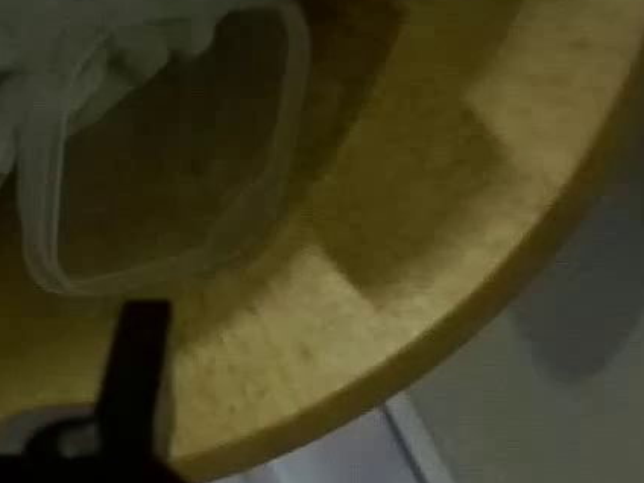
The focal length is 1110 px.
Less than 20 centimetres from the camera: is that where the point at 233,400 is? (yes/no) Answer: no
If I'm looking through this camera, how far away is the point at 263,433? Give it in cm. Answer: about 33.2 centimetres
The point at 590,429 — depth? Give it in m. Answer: about 0.471 metres
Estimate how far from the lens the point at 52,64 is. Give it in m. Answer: about 0.281 metres
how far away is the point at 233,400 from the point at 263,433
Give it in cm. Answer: about 1.4 centimetres
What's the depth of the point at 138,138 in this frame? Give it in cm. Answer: about 34.6 centimetres
